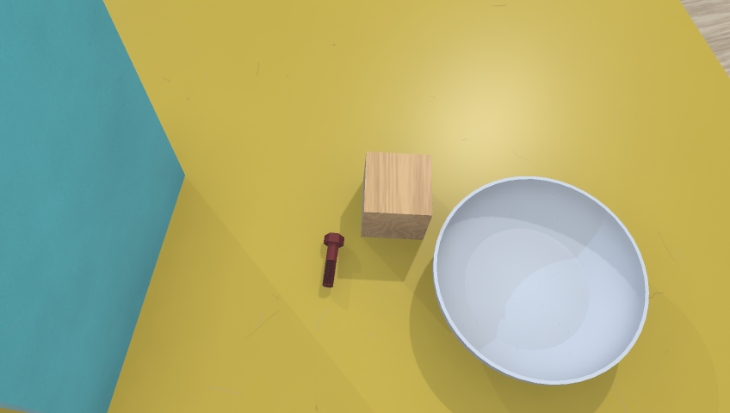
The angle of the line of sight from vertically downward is 24°.
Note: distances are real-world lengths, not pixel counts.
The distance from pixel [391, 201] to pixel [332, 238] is 1.3 inches.
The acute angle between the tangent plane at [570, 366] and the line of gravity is 48°.
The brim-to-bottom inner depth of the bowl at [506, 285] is 0.8 inches.
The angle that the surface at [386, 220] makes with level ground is 90°.
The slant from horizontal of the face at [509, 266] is 0°.
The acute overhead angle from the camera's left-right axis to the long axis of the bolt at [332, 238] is 84°.
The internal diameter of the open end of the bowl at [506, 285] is 3.4 inches.
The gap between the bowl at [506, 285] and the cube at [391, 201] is 0.2 inches.
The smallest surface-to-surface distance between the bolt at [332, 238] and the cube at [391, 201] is 0.3 inches.
